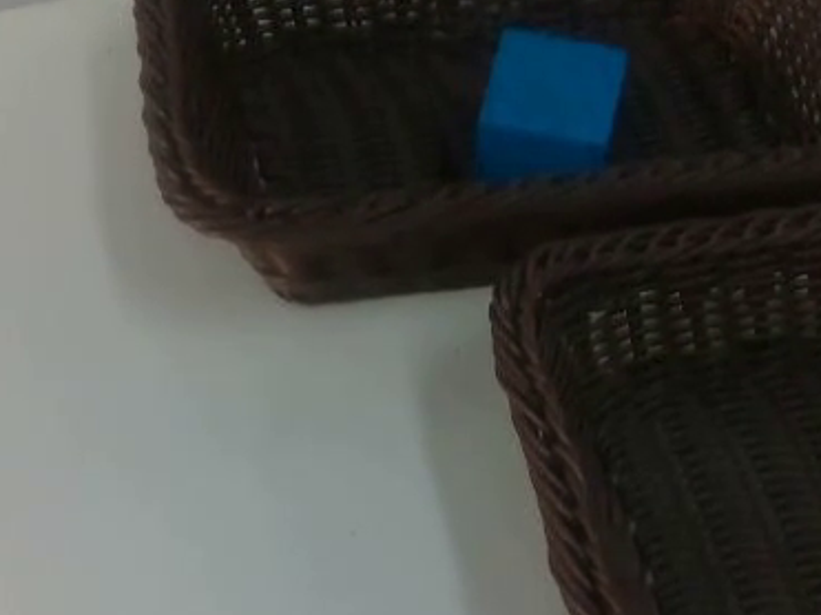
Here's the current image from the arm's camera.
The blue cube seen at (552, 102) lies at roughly 0.505 m from the camera.
